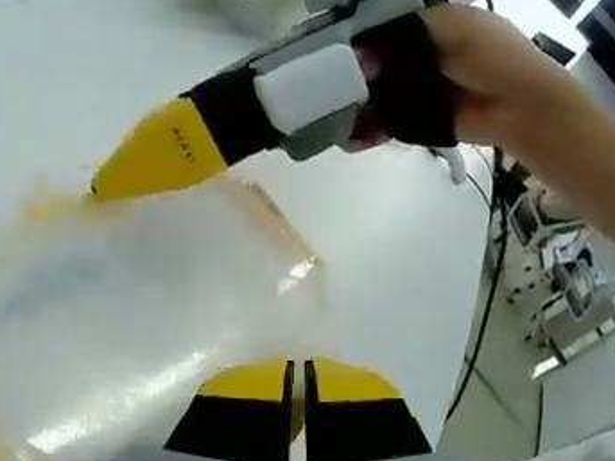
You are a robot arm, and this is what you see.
[request] Is pixel x=590, y=101 less than 30 cm out from the lens?
[reply] Yes.
[request] Is pixel x=285, y=124 less than 4 cm out from the lens?
[reply] No.
[request] Is pixel x=339, y=165 less than 20 cm out from the lens?
[reply] No.
[request] Is pixel x=49, y=139 less than 37 cm out from the lens?
[reply] Yes.
[request] Is pixel x=61, y=365 less than 7 cm out from the lens?
[reply] No.
[request] Is pixel x=103, y=277 less than 10 cm out from the lens?
[reply] No.
